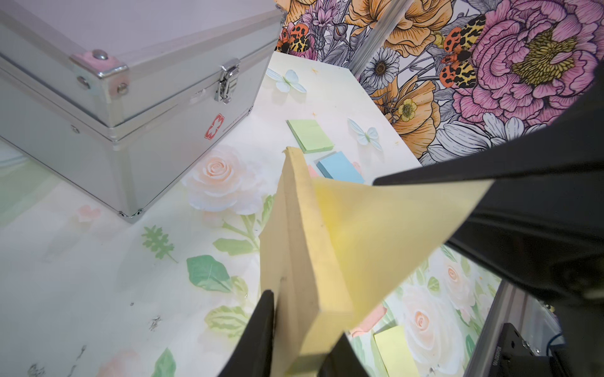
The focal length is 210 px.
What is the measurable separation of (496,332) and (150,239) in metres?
0.58

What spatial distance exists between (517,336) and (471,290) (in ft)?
0.32

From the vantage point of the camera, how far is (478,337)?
0.36 metres

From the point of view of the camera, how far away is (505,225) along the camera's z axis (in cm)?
6.5

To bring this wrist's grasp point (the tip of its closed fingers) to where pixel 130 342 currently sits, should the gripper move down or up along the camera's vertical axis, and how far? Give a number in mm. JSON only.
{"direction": "down", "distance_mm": 73}

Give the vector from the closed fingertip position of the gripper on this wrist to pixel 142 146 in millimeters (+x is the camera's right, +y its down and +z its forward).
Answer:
(-114, -75, 62)

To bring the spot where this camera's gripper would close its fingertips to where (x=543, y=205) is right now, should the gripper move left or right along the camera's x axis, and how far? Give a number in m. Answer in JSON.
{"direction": "right", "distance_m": 0.068}

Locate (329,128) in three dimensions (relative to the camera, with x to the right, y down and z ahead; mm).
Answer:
(77, -116, 490)

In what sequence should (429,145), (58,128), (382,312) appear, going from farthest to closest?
1. (429,145)
2. (382,312)
3. (58,128)

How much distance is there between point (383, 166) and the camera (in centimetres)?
51.7

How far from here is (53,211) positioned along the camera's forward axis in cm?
19.3

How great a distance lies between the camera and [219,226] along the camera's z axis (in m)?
0.26

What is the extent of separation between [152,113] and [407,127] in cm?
74.0

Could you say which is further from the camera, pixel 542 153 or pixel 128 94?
pixel 128 94

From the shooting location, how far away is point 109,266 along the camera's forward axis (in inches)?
7.52

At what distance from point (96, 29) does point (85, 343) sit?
0.682 ft

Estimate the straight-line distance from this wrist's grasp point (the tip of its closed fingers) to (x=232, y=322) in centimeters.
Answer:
15.6

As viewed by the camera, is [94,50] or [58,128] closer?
[94,50]

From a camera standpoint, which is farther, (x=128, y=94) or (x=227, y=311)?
(x=227, y=311)

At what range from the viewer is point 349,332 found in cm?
26.1

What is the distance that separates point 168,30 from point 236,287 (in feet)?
0.73

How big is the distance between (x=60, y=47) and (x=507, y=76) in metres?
0.76

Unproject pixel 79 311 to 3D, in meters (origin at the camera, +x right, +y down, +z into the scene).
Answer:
(-0.173, 0.098, 0.169)

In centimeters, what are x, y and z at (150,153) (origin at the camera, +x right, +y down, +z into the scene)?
(-11.8, -2.2, 17.1)

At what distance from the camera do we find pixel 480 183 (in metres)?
0.07

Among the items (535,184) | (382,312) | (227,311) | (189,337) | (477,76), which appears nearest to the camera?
(535,184)

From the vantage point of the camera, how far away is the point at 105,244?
198mm
